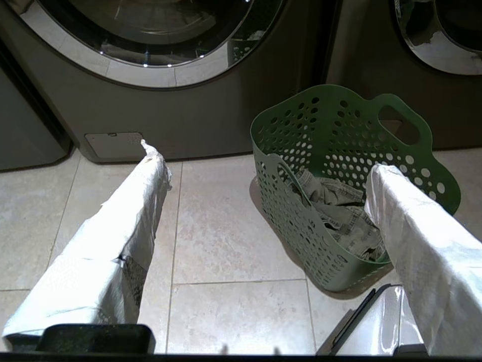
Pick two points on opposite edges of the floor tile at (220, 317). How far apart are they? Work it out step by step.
Real size ≈ 32.4 cm
Opposite edges: (170, 317), (309, 317)
Size in the image = 309 - 170 = 139 px
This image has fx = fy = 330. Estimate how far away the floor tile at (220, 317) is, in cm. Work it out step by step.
Depth = focal length · real size / size in the image = 330 · 32.4 / 139 = 76.9 cm
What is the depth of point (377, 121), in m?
0.681
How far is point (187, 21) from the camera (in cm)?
65.6
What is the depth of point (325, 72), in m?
0.787
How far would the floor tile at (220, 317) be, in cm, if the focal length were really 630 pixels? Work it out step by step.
Depth = focal length · real size / size in the image = 630 · 32.4 / 139 = 146.8 cm
